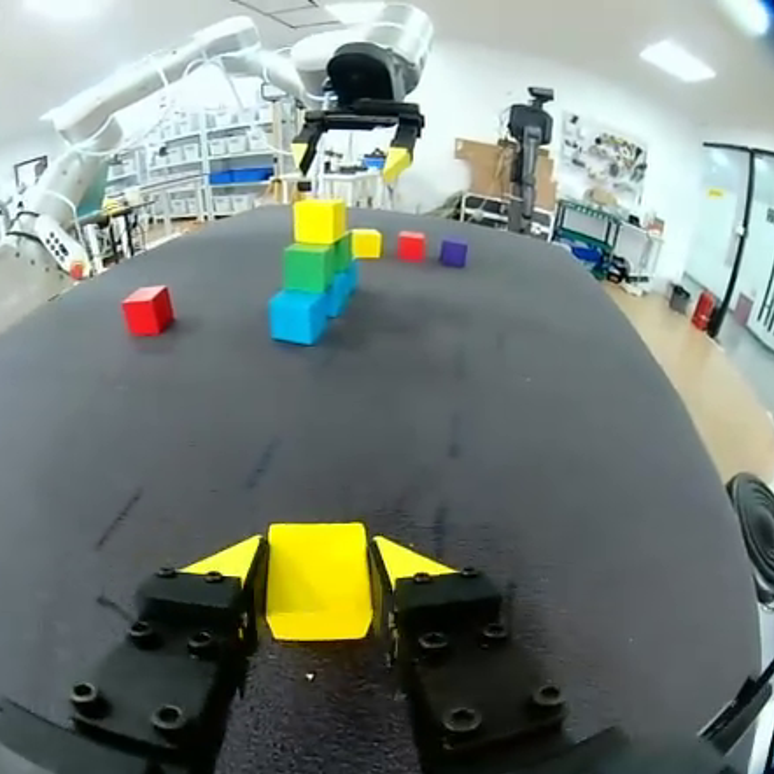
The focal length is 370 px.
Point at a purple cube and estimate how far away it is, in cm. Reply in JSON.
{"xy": [454, 253], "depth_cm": 40.0}
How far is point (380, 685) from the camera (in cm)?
9.1
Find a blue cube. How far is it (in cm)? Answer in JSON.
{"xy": [298, 314], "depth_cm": 23.7}
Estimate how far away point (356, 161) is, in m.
2.404
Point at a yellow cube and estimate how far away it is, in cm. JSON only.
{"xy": [317, 218], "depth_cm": 23.7}
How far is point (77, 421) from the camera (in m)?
0.184
